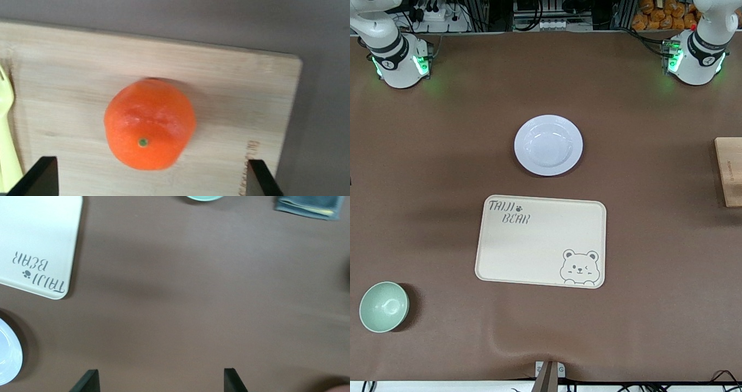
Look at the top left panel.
Can I get the width of the small round bright orange fruit @ (150, 124)? Answer in cm.
Approximately 7.1 centimeters.
How far away from the viewer does the small round bright orange fruit @ (150, 124) sit? Answer in cm.
Approximately 24.4 centimeters.
